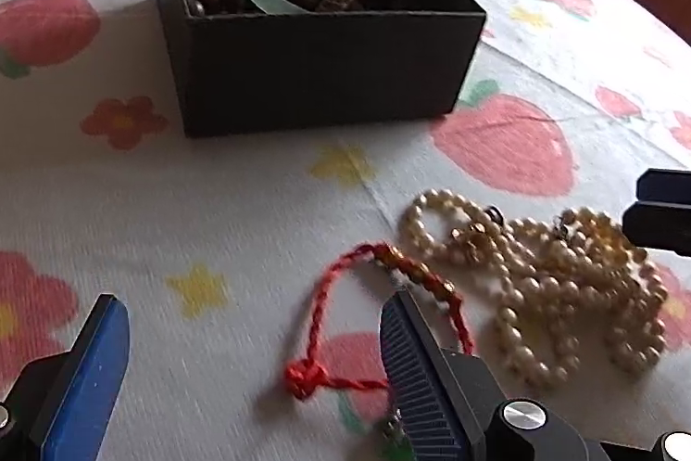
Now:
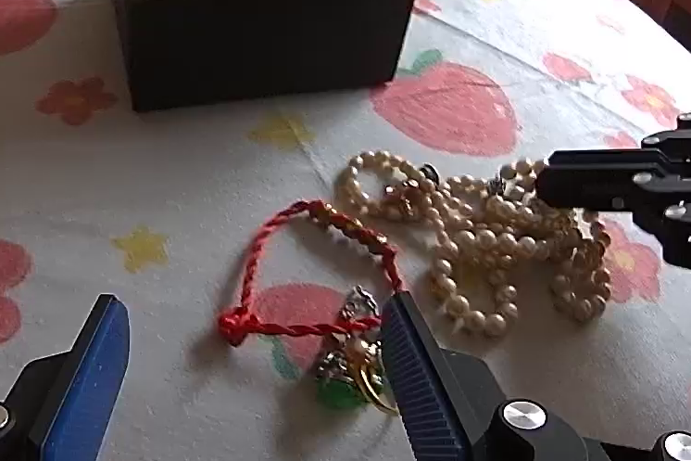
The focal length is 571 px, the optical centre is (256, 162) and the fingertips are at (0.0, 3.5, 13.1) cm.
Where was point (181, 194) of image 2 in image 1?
[238, 231]
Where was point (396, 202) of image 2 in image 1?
[462, 246]
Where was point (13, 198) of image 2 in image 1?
[57, 227]
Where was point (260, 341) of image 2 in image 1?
[327, 395]
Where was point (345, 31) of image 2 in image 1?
[410, 61]
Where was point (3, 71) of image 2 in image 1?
[43, 85]
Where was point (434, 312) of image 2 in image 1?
[500, 363]
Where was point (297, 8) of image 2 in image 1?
[363, 36]
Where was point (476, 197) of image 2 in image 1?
[537, 241]
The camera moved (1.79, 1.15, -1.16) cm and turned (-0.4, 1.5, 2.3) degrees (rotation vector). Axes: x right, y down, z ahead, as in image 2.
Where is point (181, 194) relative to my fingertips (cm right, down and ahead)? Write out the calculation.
Match in image 1: (238, 231)
Lens distortion: small
With the camera's turn undone = (238, 231) rotated by (0.4, -1.5, -2.3) degrees = (226, 228)
Disparity in x = 226 - 181 = 45 px
Pixels from centre = 226 - 256 = -30 px
Depth = (focal length * move right - pixels from centre * move ahead) / disparity = (571 * 1.79 - (-30) * (-1.16)) / 45 = (1022.09 - 34.8) / 45 = 987.29 / 45 = 21.9 cm
Right of the camera = (x - centre x) * depth / focal length = (181 - 256) * 21.9 / 571 = -2.9 cm
Down from the camera = (y - centre y) * depth / focal length = (194 - 162) * 21.9 / 571 = 1.2 cm
From the fingertips = (right, down, depth) - fingertips = (-2.9, 1.2, 21.9) - (0.0, 3.5, 13.1) = (-2.9, -2.3, 8.8) cm
Between the fingers? no
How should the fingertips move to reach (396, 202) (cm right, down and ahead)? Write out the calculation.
Match in image 1: (462, 246)
Lens distortion: too large to triangulate
Depth by eye ~ 20.9 cm
Right of the camera ~ 5.3 cm
Down from the camera ~ 1.5 cm
From the fingertips = (right, down, depth) - fingertips = (5.3, 1.5, 20.9) - (0.0, 3.5, 13.1) = (5.3, -2.0, 7.8) cm
Between the fingers? no
